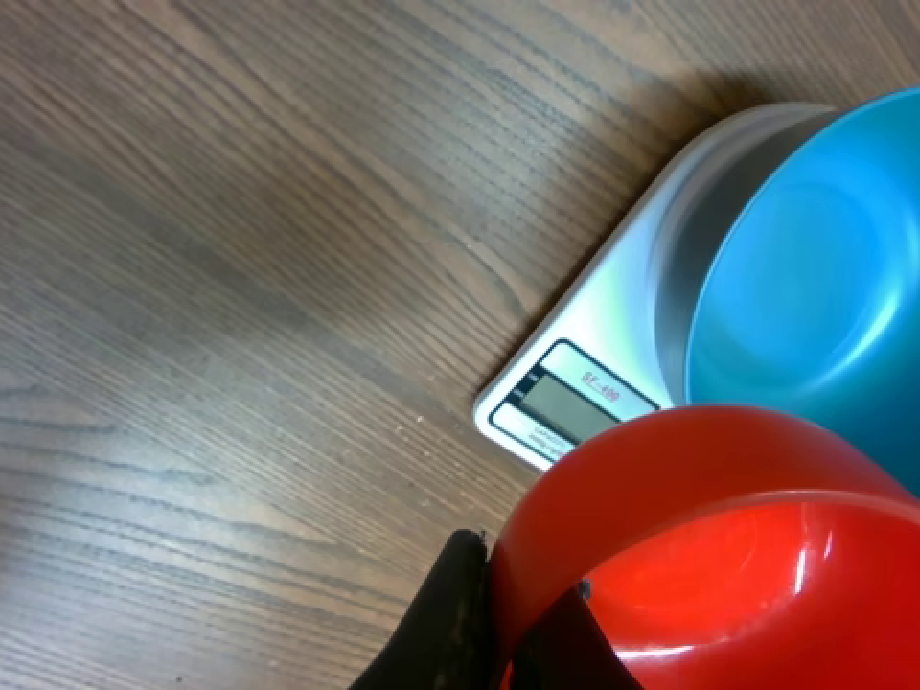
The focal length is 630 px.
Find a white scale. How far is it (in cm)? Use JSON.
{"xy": [593, 374], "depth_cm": 29.4}
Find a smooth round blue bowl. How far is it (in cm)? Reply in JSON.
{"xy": [896, 298], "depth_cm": 29.2}
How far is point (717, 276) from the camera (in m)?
0.277
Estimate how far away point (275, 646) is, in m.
0.332
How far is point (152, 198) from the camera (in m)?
0.245
